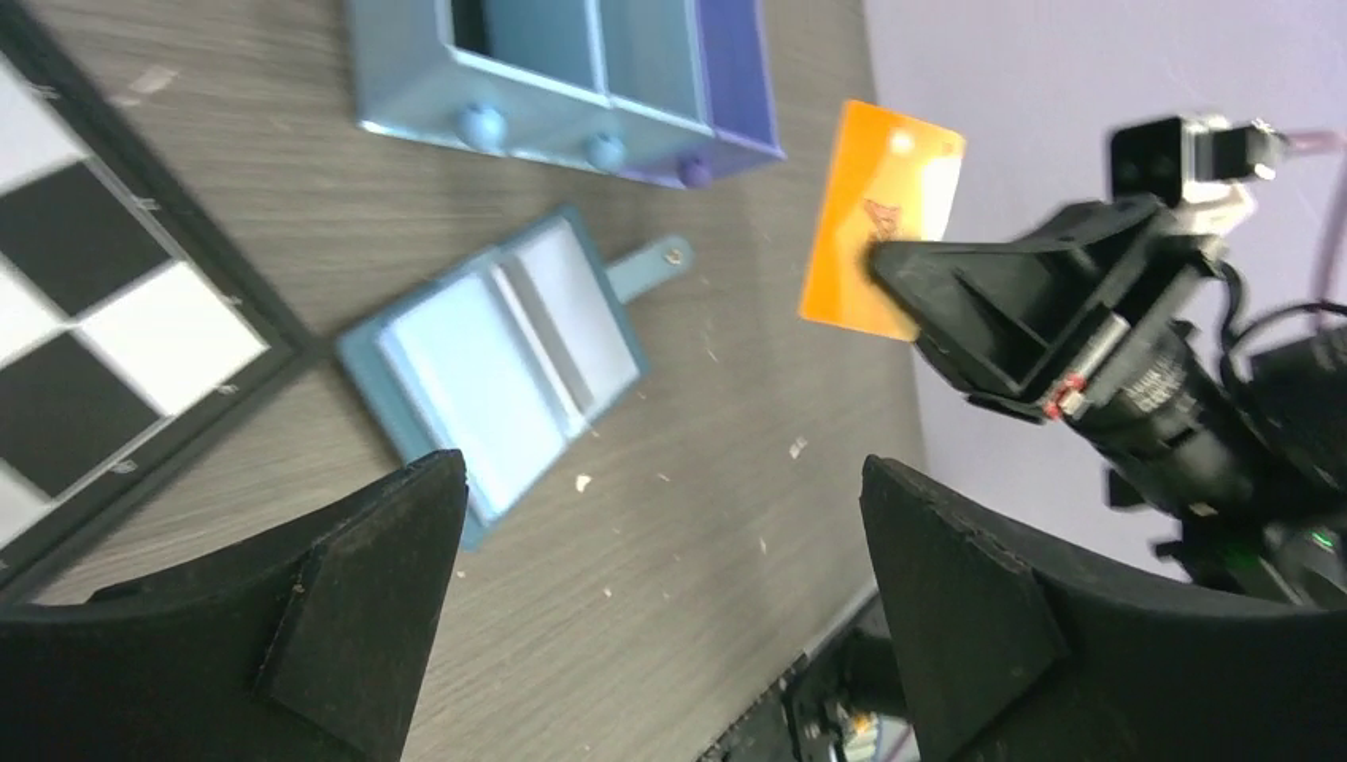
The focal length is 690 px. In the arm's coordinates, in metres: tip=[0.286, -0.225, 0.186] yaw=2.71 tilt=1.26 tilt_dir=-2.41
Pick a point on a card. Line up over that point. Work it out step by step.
Card: pixel (895, 154)
Going straight down, the gripper lands at: (309, 486)
Error right in the image ≈ 0.131 m
Error up in the image ≈ 0.126 m
Image right, in the arm's axes = (cos(yaw), sin(yaw)) = (cos(2.71), sin(2.71)) = (-0.908, 0.418)
Image up, in the arm's axes = (-sin(yaw), cos(yaw)) = (-0.418, -0.908)
Move = error right * image right + error up * image up = 0.131 * (-0.908, 0.418) + 0.126 * (-0.418, -0.908) = (-0.172, -0.060) m
Goal = tip + move = (0.286, -0.225) + (-0.172, -0.060) = (0.114, -0.285) m
Length of the move = sqrt((-0.172)^2 + (-0.060)^2) = 0.182 m
Lined up already (within 0.02 m)? 0.182 >= 0.02, so no
